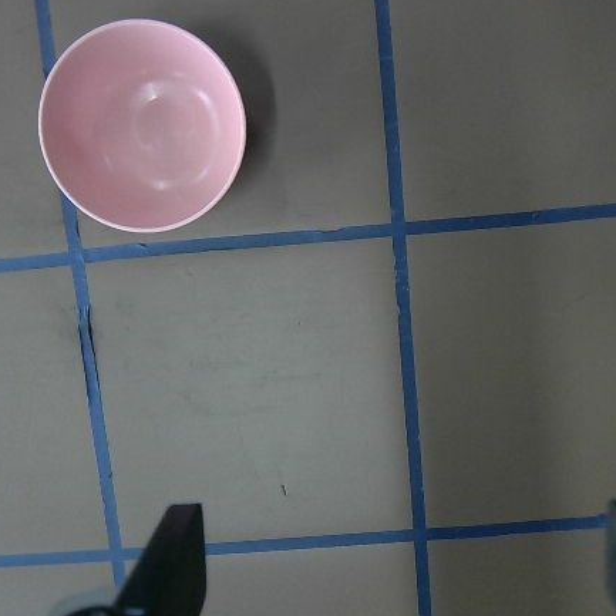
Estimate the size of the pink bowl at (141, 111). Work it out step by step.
True size ≈ 13.4 cm
Edge pixels: (142, 20), (142, 231)
Size in the image = 231 - 20 = 211 px
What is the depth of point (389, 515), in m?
0.511
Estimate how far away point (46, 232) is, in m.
0.492
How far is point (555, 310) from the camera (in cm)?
48.7
